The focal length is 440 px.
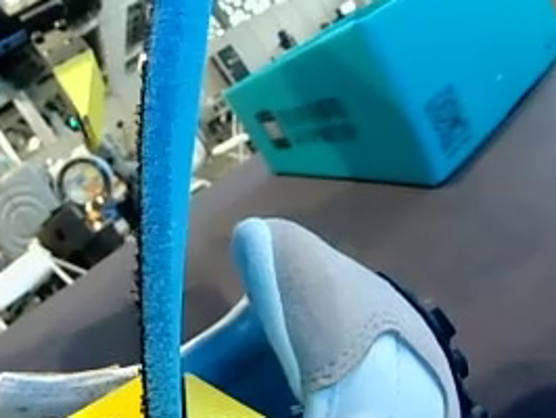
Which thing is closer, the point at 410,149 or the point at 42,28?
the point at 42,28

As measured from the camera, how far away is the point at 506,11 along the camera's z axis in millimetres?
364

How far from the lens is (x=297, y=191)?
0.529 m

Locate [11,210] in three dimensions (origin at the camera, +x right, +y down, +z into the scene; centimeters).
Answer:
(-186.6, 0.2, 270.4)

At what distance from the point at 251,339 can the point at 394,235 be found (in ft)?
0.681

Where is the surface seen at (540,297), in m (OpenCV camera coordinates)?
(0.130, 0.040, 0.183)

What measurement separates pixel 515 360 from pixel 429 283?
0.086 m

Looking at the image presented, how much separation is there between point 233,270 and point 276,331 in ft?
1.049

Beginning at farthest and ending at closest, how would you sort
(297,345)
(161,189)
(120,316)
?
1. (120,316)
2. (297,345)
3. (161,189)

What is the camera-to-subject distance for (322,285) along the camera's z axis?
0.107 m

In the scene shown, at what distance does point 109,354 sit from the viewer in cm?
39.2

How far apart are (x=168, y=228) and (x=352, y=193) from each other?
37.6 centimetres

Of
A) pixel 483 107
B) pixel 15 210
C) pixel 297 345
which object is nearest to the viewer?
pixel 297 345

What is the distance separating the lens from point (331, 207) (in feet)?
1.402

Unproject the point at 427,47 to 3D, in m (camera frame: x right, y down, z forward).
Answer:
(0.124, -0.125, 0.321)

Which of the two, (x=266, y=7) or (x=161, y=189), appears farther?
(x=266, y=7)

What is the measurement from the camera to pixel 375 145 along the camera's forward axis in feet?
1.252

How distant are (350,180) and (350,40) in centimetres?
17.6

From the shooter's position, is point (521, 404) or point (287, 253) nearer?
point (287, 253)

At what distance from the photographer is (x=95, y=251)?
2489mm

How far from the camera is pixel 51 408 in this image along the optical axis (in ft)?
0.363

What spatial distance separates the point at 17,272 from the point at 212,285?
6.131 feet

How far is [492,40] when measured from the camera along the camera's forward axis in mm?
354
